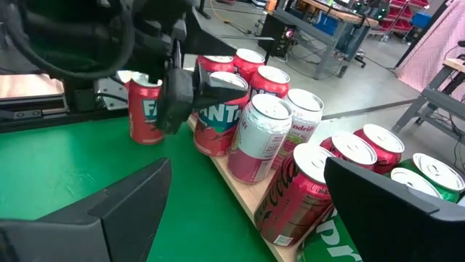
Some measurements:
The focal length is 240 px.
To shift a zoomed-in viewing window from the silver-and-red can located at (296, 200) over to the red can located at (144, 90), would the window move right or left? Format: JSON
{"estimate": "left"}

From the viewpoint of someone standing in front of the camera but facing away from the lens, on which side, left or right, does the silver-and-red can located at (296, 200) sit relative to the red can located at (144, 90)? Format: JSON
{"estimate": "right"}

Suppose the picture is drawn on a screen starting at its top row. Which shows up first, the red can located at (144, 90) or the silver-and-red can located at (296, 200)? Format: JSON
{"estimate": "the red can"}

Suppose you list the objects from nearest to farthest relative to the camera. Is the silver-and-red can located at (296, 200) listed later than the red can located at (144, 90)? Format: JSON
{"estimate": "no"}

